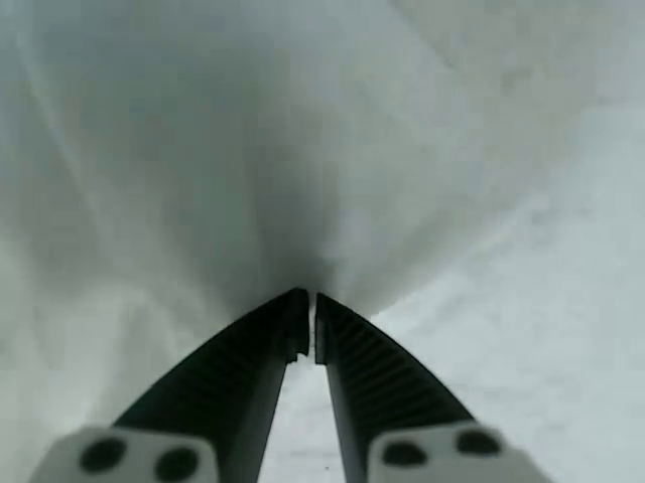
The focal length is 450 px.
Any idea how far the point at (586, 125) is from the point at (540, 100) in mm? Return JSON.
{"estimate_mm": 14}
what is the distance from camera to the point at (586, 125) minus the distance to the point at (492, 437)
I need it in mm. Return JSON.
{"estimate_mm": 37}
Work out how much farther the point at (29, 407) lies from the camera than the point at (540, 100) does. I need it in mm. Return JSON.
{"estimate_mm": 32}
please estimate depth for the point at (119, 261)
I need it in mm. Return JSON.
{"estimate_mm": 124}
Now find how far the point at (492, 437) is from the point at (143, 38). I need it in mm. Return JSON.
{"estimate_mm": 108}
At what distance from the camera does the point at (143, 38) appear in mm? Return JSON.
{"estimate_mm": 103}
